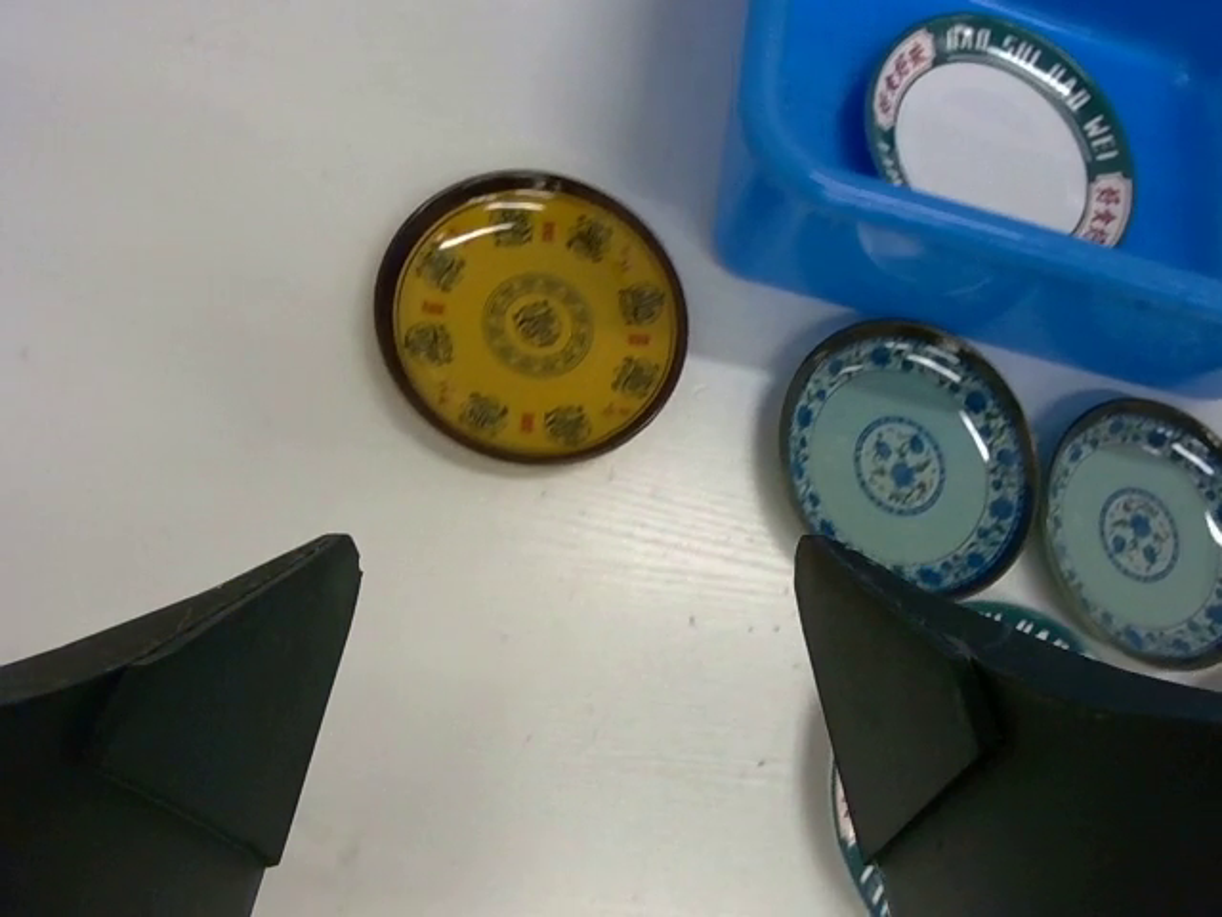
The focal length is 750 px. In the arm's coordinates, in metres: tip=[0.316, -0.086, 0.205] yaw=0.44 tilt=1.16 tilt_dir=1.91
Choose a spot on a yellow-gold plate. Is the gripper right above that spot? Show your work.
Yellow-gold plate: pixel (531, 310)
Where the gripper would land: (512, 616)
Gap right in the image ≈ 0.005 m
Gap up in the image ≈ 0.147 m
Image right, in the arm's axes = (cos(yaw), sin(yaw)) = (cos(0.44), sin(0.44)) = (0.905, 0.426)
Image up, in the arm's axes = (-sin(yaw), cos(yaw)) = (-0.426, 0.905)
Move = gap right · image right + gap up · image up = 0.005 · (0.905, 0.426) + 0.147 · (-0.426, 0.905) = (-0.058, 0.135) m
New position = tip + move = (0.316, -0.086) + (-0.058, 0.135) = (0.258, 0.049) m
Distance to move = √((-0.058)² + 0.135²) = 0.147 m
Lined up (within 0.02 m)? 0.147 ≥ 0.02, so no
